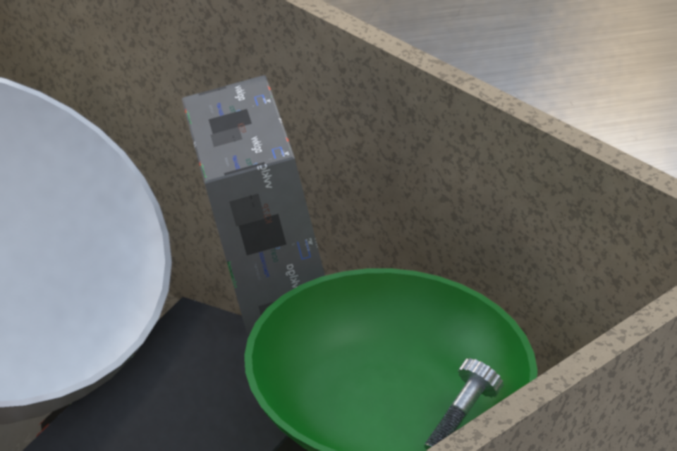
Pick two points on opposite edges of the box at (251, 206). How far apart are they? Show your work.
Physical span: about 3.9 cm
Endpoints: (214, 217), (302, 192)
Apparent span = sqrt((302 - 214)^2 + (217 - 192)^2) = 91 px
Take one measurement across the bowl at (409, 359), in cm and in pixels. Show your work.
Physical span: about 12.1 cm
Endpoints: (245, 359), (534, 359)
Apparent span = 534 - 245 = 289 px
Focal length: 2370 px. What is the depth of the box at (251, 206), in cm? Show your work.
Distance = focal length * physical span / apparent span = 2370 * 3.9 / 91 = 101.6 cm
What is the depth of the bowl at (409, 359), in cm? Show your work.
Distance = focal length * physical span / apparent span = 2370 * 12.1 / 289 = 99.2 cm
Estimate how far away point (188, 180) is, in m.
1.229
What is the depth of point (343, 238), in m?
1.155
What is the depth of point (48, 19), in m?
1.263
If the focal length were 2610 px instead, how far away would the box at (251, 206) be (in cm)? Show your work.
Distance = focal length * physical span / apparent span = 2610 * 3.9 / 91 = 111.9 cm
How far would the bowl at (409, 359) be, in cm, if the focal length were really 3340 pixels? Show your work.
Distance = focal length * physical span / apparent span = 3340 * 12.1 / 289 = 139.8 cm
